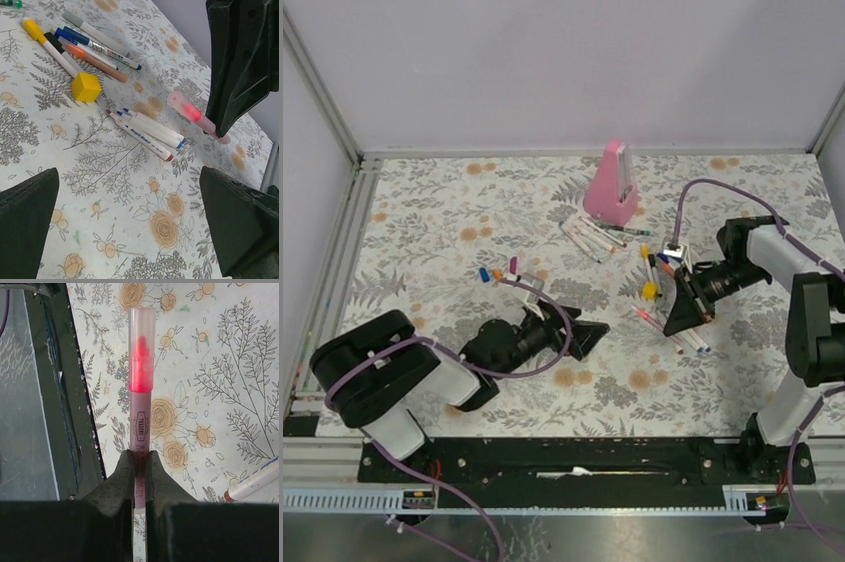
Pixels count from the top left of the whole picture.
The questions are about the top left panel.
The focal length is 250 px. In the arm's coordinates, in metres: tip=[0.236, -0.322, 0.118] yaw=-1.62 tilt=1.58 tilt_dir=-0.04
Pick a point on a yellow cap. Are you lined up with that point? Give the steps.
Yellow cap: pixel (86, 87)
Going straight down, the gripper lands at: (59, 230)
Error right in the picture ≈ -0.012 m (measured parallel to the ground, though from here the point appears right of the landing spot)
Error up in the picture ≈ 0.160 m
Picture right, in the arm's axes = (cos(yaw), sin(yaw)) = (cos(-1.62), sin(-1.62)) = (-0.049, -0.999)
Picture up, in the arm's axes = (-sin(yaw), cos(yaw)) = (0.999, -0.049)
Move = error right × picture right + error up × picture up = -0.012 × (-0.049, -0.999) + 0.160 × (0.999, -0.049) = (0.160, 0.004) m
New position = tip + move = (0.236, -0.322) + (0.160, 0.004) = (0.396, -0.318) m
Distance to move = √(0.160² + 0.004²) = 0.160 m
Lined up (within 0.02 m)? 0.160 ≥ 0.02, so no
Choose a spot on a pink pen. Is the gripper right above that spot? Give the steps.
Pink pen: pixel (193, 113)
Going straight down, the gripper lands at: (59, 230)
Error right in the picture ≈ 0.055 m
Error up in the picture ≈ 0.072 m
Picture right, in the arm's axes = (cos(yaw), sin(yaw)) = (cos(-1.62), sin(-1.62)) = (-0.049, -0.999)
Picture up, in the arm's axes = (-sin(yaw), cos(yaw)) = (0.999, -0.049)
Move = error right × picture right + error up × picture up = 0.055 × (-0.049, -0.999) + 0.072 × (0.999, -0.049) = (0.069, -0.058) m
New position = tip + move = (0.236, -0.322) + (0.069, -0.058) = (0.305, -0.380) m
Distance to move = √(0.069² + (-0.058)²) = 0.090 m
Lined up (within 0.02 m)? 0.090 ≥ 0.02, so no
